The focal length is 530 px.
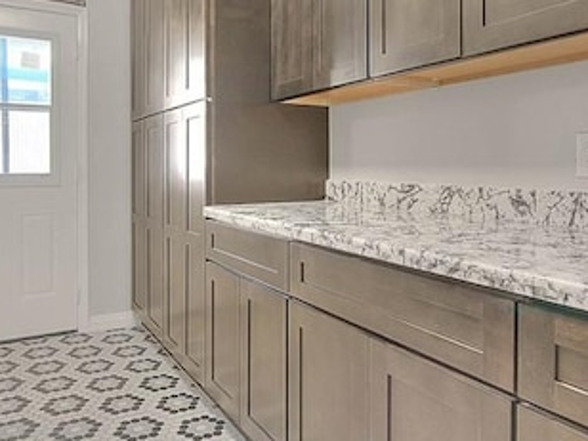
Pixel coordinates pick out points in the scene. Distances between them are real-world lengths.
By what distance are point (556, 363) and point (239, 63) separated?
1798 millimetres

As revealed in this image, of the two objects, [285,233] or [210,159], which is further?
[210,159]

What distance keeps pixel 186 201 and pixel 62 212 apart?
1291 mm

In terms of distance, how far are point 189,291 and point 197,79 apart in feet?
3.26

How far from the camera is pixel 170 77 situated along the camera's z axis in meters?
2.71

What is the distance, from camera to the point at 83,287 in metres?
3.47

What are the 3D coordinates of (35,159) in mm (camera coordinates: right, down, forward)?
(-1641, -396, 3273)

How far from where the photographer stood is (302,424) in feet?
5.38

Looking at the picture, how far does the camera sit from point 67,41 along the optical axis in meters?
3.28

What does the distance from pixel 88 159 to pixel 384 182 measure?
2.16 m

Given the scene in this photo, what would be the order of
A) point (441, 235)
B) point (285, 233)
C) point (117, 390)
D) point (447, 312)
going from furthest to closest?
point (117, 390)
point (285, 233)
point (441, 235)
point (447, 312)

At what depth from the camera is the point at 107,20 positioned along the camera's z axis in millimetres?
3393

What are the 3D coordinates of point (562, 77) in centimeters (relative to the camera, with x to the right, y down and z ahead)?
(78, -42, 151)

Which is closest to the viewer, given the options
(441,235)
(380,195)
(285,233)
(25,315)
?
(441,235)

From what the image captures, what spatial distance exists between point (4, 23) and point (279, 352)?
8.95 ft

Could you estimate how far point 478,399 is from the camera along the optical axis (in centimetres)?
104

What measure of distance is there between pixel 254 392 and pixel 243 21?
5.02ft

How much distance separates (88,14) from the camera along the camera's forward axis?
10.9ft

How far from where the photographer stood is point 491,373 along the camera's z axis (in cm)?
101

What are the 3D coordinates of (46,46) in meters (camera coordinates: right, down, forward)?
(-1.57, -1.11, 3.23)

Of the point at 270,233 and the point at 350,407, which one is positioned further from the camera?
the point at 270,233

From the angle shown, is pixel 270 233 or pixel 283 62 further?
pixel 283 62

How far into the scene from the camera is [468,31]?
4.59ft
